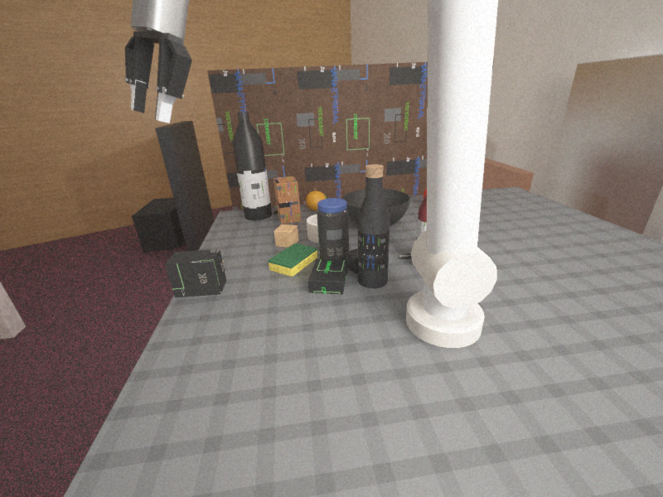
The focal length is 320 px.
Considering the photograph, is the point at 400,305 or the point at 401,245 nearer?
the point at 400,305

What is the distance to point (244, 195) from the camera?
0.97 m

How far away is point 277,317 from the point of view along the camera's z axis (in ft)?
1.83

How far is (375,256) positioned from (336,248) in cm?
12.7

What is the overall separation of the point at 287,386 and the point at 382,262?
0.937ft

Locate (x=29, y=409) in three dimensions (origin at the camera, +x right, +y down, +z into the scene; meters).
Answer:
(-1.384, 0.739, 1.469)

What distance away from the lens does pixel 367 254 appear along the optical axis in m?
0.60

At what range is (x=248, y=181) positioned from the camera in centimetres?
95.1

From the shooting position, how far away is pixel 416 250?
49.5 centimetres

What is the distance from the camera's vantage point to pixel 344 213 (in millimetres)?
678

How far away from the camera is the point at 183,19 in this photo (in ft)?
1.05

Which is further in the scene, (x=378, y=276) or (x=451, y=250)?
(x=378, y=276)

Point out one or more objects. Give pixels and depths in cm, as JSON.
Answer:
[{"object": "bottle", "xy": [373, 232], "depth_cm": 57.6}, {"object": "box", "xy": [196, 272], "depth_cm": 60.8}, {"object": "cube", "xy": [286, 235], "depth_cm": 79.9}, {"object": "sponge", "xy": [292, 259], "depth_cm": 69.6}]

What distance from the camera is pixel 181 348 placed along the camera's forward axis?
0.50 metres

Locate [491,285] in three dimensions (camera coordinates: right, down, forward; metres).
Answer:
(0.220, 0.051, 0.439)

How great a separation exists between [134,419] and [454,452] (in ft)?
1.23

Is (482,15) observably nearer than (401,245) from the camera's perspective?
Yes

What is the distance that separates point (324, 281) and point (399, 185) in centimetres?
98.1
